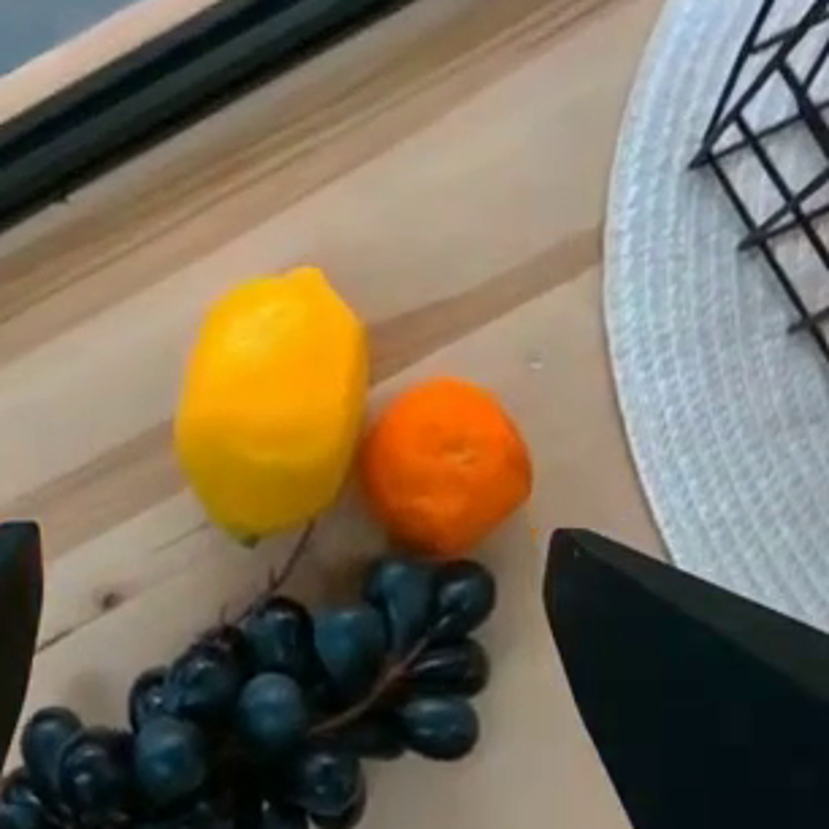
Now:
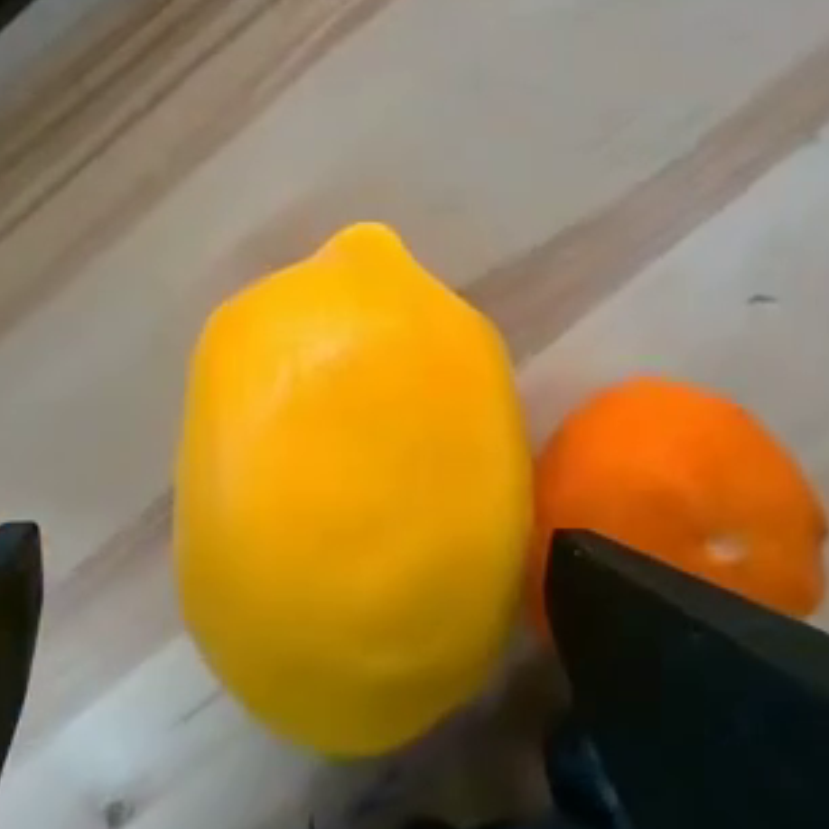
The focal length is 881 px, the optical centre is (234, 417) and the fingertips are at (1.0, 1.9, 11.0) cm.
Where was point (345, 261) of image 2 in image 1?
[292, 282]
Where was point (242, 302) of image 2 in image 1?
[229, 295]
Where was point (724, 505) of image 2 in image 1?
[462, 433]
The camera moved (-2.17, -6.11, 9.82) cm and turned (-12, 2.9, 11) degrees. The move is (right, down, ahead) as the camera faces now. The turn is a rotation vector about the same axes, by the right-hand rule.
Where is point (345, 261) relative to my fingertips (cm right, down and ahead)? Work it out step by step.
Same point in image 1: (292, 282)
Lens distortion: small
With the camera's turn undone = (292, 282) rotated by (12, -2.9, -11) degrees = (203, 80)
Disparity in y = 80 − 261 = -181 px
Pixels from centre = 80 − 417 = -337 px
Depth = (focal length × move down − pixels from centre × move ahead) ÷ disparity = (881 × (-6.11) − (-337) × 9.82) ÷ (-181) = (-5382.91 − (-3309.34)) ÷ (-181) = -2073.57 ÷ (-181) = 11.5 cm
Right of the camera = (x − centre x) × depth ÷ focal length = (345 − 234) × 11.5 ÷ 881 = 1.4 cm
Down from the camera = (y − centre y) × depth ÷ focal length = (261 − 417) × 11.5 ÷ 881 = -2.0 cm
Offset = (right, down, depth) − fingertips = (1.4, -2.0, 11.5) − (1.0, 1.9, 11.0) = (0.4, -3.9, 0.5) cm
If I closed now, would that point be between the fingertips? no
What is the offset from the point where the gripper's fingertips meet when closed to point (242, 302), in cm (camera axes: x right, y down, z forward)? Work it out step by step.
Same point in image 1: (229, 295)
Lens distortion: small
With the camera's turn undone = (229, 295) rotated by (12, -2.9, -11) degrees = (140, 107)
Disparity in y = 107 − 302 = -195 px
Pixels from centre = 107 − 417 = -310 px
Depth = (focal length × move down − pixels from centre × move ahead) ÷ disparity = (881 × (-6.11) − (-310) × 9.82) ÷ (-195) = (-5382.91 − (-3044.2)) ÷ (-195) = -2338.71 ÷ (-195) = 12.0 cm
Right of the camera = (x − centre x) × depth ÷ focal length = (242 − 234) × 12.0 ÷ 881 = 0.1 cm
Down from the camera = (y − centre y) × depth ÷ focal length = (302 − 417) × 12.0 ÷ 881 = -1.6 cm
Offset = (right, down, depth) − fingertips = (0.1, -1.6, 12.0) − (1.0, 1.9, 11.0) = (-0.9, -3.5, 1.0) cm
If I closed now, would that point be between the fingertips? no
